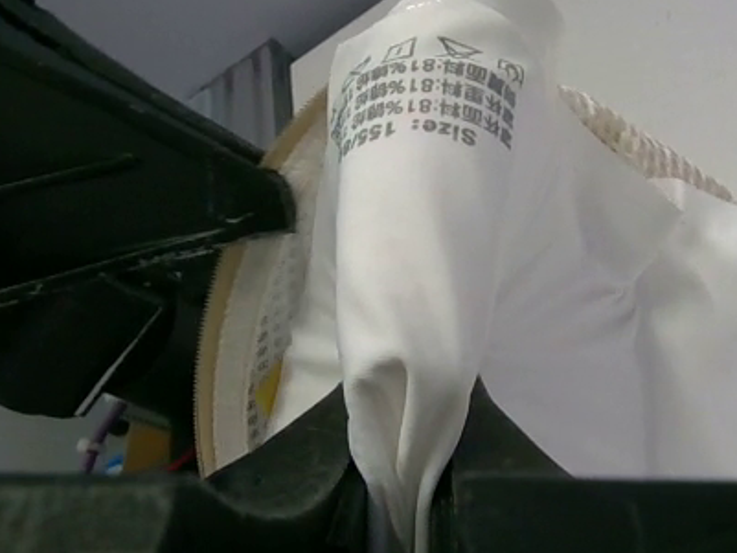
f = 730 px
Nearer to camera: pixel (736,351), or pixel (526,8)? pixel (526,8)
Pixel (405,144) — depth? 9.9 cm
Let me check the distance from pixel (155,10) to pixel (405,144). 52.6 cm
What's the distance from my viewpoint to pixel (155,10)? 56.3 cm
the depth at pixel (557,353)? 14.4 cm
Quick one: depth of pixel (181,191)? 16.7 cm
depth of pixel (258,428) 18.7 cm
